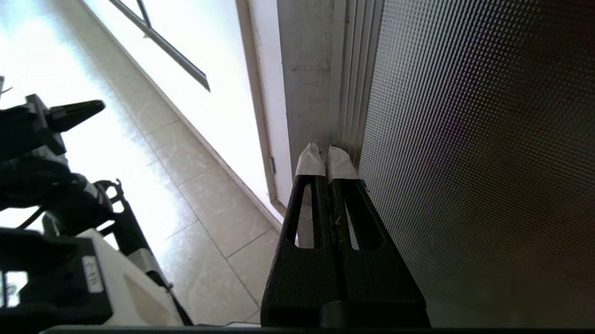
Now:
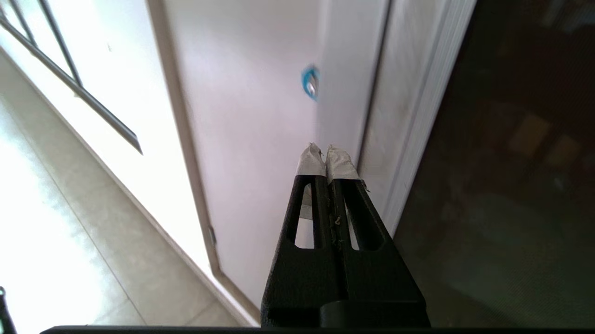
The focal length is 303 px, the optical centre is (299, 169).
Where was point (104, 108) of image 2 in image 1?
[172, 47]
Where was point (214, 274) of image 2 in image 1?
[271, 203]
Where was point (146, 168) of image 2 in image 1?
[213, 104]
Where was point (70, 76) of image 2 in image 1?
[140, 17]
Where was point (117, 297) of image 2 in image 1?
[189, 217]
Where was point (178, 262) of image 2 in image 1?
[238, 192]
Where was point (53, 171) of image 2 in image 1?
[129, 109]
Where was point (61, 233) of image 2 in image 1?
[140, 161]
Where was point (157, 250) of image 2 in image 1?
[220, 181]
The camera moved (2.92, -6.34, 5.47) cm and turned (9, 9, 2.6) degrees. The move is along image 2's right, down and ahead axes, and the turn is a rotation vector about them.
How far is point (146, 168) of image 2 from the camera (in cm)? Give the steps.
Match in image 1: (213, 104)
Lens distortion: small
Corrected for the turn = (213, 104) rotated by (-9, -9, -2.6) degrees = (159, 155)
Parallax in x = 159 − 146 = 13 px
Pixels from centre = 159 − 299 = -140 px
Depth = (focal length × move right − pixels from centre × move ahead) / parallax = (303 × 2.92 − (-140) × 5.47) / 13 = (884.76 − (-765.8)) / 13 = 1650.56 / 13 = 127.0 cm
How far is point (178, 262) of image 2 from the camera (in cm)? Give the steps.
Match in image 1: (238, 192)
Lens distortion: small
Corrected for the turn = (238, 192) rotated by (-9, -9, -2.6) degrees = (186, 247)
Parallax in y = 247 − 262 = -15 px
Pixels from centre = 247 − 169 = 78 px
Depth = (focal length × move down − pixels from centre × move ahead) / parallax = (303 × (-6.34) − 78 × 5.47) / (-15) = (-1921.02 − 426.66) / (-15) = -2347.68 / (-15) = 156.5 cm
